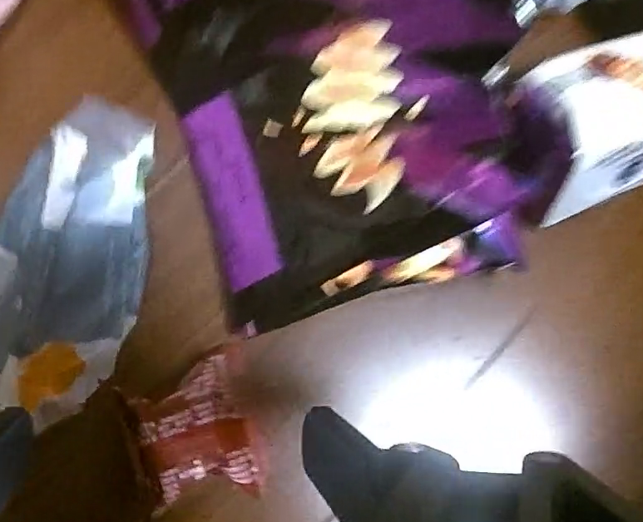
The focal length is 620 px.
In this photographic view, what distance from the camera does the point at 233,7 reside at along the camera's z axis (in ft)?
0.74

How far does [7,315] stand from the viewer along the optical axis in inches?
8.72

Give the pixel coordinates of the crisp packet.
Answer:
[309,42]

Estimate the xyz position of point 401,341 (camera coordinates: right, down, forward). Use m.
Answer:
(0.034, 0.033, 0.258)

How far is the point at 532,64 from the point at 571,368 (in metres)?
0.14

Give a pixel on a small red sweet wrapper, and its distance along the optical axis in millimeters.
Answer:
(203, 425), 239 millimeters

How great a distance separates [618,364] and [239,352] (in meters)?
0.18

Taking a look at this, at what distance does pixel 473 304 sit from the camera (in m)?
0.26

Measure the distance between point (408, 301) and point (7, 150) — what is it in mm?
189

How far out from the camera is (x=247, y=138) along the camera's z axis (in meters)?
0.24

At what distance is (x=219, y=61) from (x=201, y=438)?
151 millimetres

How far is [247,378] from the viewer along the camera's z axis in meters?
0.25

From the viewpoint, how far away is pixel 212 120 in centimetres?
24.7

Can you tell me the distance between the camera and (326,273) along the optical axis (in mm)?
241

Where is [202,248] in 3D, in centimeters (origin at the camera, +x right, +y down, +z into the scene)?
(-4.9, -0.5, 25.3)

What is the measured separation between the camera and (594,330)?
268 millimetres
